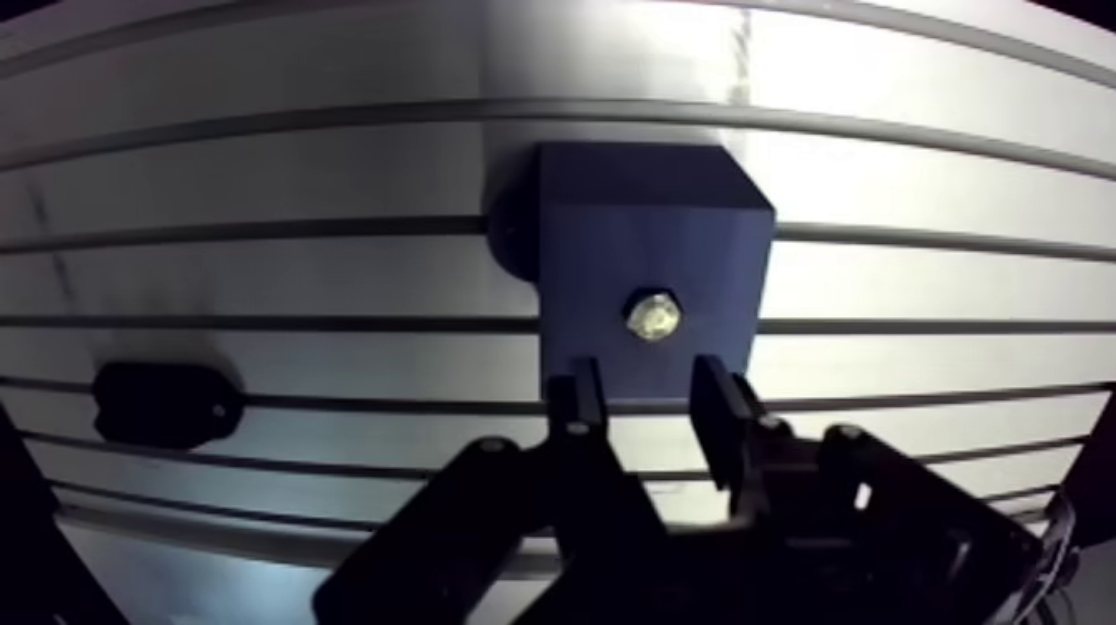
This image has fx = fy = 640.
Test: the blue block width greater than 6 inches?
A. No
B. Yes
A.
